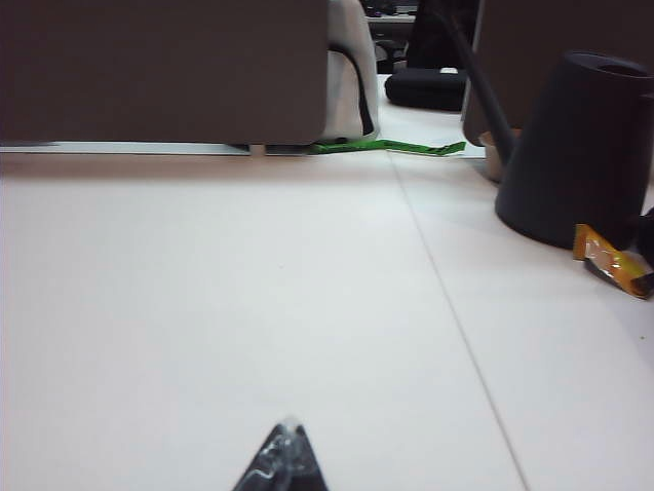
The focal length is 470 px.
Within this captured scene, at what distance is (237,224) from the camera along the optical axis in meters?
0.505

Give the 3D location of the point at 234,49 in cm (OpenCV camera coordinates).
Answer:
(-12.0, -25.4, 61.0)

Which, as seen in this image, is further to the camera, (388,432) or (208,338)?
(208,338)

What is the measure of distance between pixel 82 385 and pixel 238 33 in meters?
0.468

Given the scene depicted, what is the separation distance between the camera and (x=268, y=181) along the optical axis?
61.2 centimetres

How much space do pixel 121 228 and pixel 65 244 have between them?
0.177 feet

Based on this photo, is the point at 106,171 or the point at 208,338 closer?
the point at 208,338

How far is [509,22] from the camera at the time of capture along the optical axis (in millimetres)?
609

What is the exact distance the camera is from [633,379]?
0.316 m

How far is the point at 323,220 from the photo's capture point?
0.519 m

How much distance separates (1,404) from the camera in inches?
11.39

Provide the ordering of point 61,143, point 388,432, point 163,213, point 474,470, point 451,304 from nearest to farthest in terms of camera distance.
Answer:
1. point 474,470
2. point 388,432
3. point 451,304
4. point 163,213
5. point 61,143

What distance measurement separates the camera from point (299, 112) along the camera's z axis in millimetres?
656

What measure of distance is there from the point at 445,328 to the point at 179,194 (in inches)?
14.33

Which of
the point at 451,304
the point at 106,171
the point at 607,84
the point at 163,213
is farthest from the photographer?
the point at 106,171

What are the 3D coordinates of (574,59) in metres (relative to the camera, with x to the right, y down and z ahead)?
(0.236, -0.177, 0.443)

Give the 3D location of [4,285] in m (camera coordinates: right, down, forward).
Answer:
(-0.272, 0.033, 0.399)

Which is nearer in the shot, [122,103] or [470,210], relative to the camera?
[470,210]

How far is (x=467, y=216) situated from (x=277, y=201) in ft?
0.730

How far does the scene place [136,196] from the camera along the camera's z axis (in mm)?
561

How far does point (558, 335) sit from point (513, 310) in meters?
0.038

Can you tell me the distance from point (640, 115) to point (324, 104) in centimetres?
37.8

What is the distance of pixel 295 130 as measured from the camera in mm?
669
